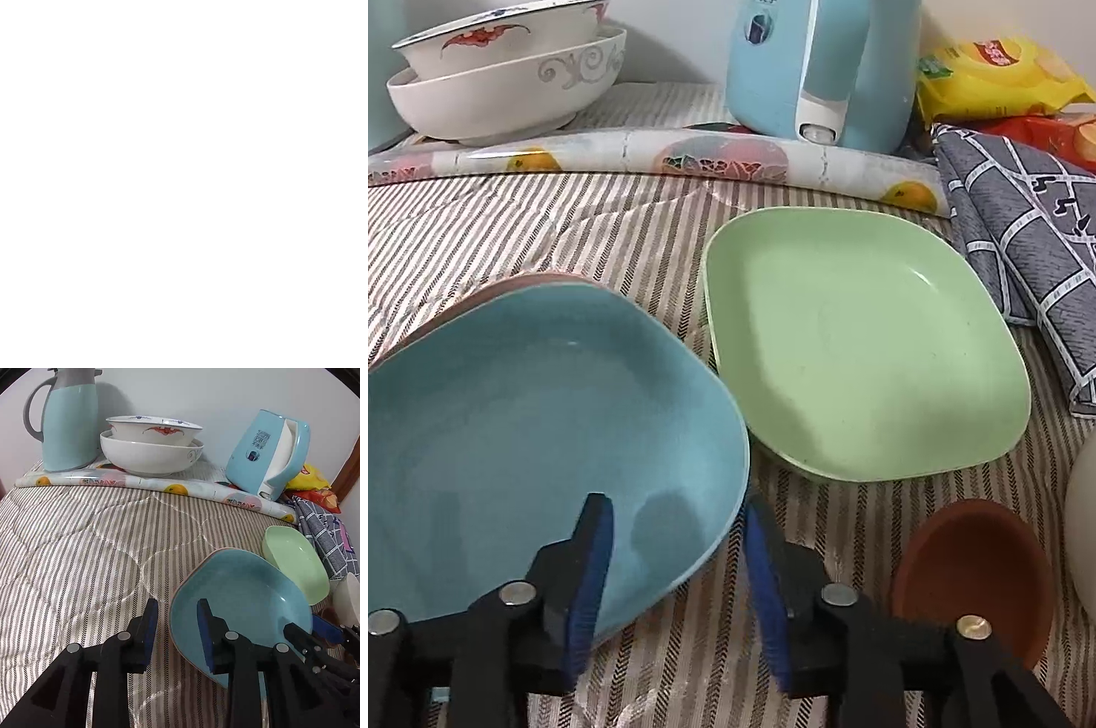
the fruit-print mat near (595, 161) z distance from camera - 10.3 inches.
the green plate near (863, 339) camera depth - 8.4 inches.
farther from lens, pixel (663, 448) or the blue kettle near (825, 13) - The blue kettle near (825, 13).
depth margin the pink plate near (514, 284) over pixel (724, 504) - 1.5 inches.
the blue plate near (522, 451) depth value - 5.9 inches.
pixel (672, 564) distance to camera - 4.9 inches.
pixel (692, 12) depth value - 13.2 inches.
